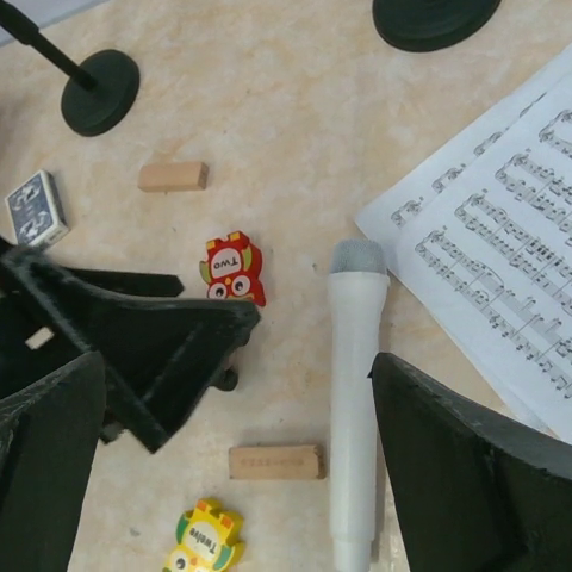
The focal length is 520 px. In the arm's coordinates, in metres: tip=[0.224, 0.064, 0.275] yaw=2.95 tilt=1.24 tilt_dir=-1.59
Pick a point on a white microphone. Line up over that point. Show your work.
White microphone: at (359, 280)
Spot straight below the gripper: (405, 424)
Offset right in the image ≈ -0.016 m
Offset up in the image ≈ 0.099 m
Image right, in the arm's axes = (cos(yaw), sin(yaw)) = (cos(2.95), sin(2.95)) = (-0.982, 0.190)
Image up, in the arm's axes = (-sin(yaw), cos(yaw)) = (-0.190, -0.982)
Move = offset right × image right + offset up × image up = -0.016 × (-0.982, 0.190) + 0.099 × (-0.190, -0.982) = (-0.003, -0.100) m
Target = tip + move = (0.224, 0.064) + (-0.003, -0.100) = (0.221, -0.036) m
Length of the move = √((-0.003)² + (-0.100)²) = 0.100 m
Lined up before moving (within 0.02 m)? 0.100 ≥ 0.02, so no
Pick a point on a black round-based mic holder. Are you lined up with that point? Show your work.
Black round-based mic holder: at (418, 24)
Spot straight below the gripper: (405, 424)
Offset right in the image ≈ 0.046 m
Offset up in the image ≈ 0.331 m
Image right, in the arm's axes = (cos(yaw), sin(yaw)) = (cos(2.95), sin(2.95)) = (-0.982, 0.190)
Image up, in the arm's axes = (-sin(yaw), cos(yaw)) = (-0.190, -0.982)
Move = offset right × image right + offset up × image up = 0.046 × (-0.982, 0.190) + 0.331 × (-0.190, -0.982) = (-0.108, -0.316) m
Target = tip + move = (0.224, 0.064) + (-0.108, -0.316) = (0.116, -0.252) m
Length of the move = √((-0.108)² + (-0.316)²) = 0.334 m
Lined up (within 0.02 m)? 0.334 ≥ 0.02, so no
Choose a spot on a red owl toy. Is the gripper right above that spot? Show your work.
Red owl toy: at (232, 265)
Spot straight below the gripper: (405, 424)
Offset right in the image ≈ -0.132 m
Offset up in the image ≈ 0.138 m
Image right, in the arm's axes = (cos(yaw), sin(yaw)) = (cos(2.95), sin(2.95)) = (-0.982, 0.190)
Image up, in the arm's axes = (-sin(yaw), cos(yaw)) = (-0.190, -0.982)
Move = offset right × image right + offset up × image up = -0.132 × (-0.982, 0.190) + 0.138 × (-0.190, -0.982) = (0.103, -0.161) m
Target = tip + move = (0.224, 0.064) + (0.103, -0.161) = (0.327, -0.097) m
Length of the move = √(0.103² + (-0.161)²) = 0.191 m
Lined up (within 0.02 m)? 0.191 ≥ 0.02, so no
